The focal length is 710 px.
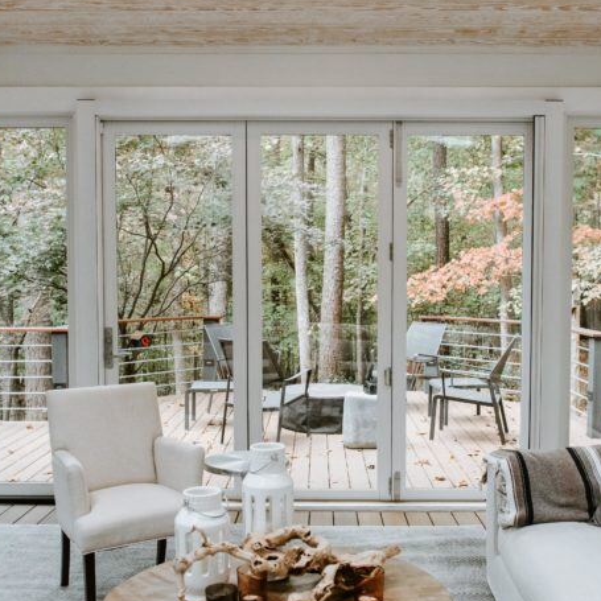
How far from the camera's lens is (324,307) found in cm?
419

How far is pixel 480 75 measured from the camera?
4.05 m

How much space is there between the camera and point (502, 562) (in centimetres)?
273

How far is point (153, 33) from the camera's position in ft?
13.1

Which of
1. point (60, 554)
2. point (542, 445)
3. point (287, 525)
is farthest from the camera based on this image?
point (542, 445)

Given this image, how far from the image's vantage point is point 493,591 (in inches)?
113

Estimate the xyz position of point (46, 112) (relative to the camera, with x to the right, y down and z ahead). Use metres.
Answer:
(-1.46, -1.08, 4.17)

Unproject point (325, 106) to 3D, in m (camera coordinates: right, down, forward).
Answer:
(0.14, -1.09, 4.04)

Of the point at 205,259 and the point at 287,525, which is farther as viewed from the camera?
the point at 205,259

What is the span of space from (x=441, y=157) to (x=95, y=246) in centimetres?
206

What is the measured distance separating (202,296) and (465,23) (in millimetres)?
2117

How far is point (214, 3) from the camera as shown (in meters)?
3.77

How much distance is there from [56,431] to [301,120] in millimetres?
2190

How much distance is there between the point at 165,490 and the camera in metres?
3.15

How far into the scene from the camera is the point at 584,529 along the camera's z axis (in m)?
2.54

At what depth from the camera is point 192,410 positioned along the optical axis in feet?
14.0

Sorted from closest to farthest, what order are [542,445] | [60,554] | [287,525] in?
[287,525] < [60,554] < [542,445]

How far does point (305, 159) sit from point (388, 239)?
68 centimetres

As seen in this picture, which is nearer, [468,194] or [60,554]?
[60,554]

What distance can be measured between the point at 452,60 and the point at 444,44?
10 centimetres

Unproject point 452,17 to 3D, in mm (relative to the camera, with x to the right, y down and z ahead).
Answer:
(814, -1512, 3834)

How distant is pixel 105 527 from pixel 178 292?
1.74 meters

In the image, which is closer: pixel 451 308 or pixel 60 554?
pixel 60 554
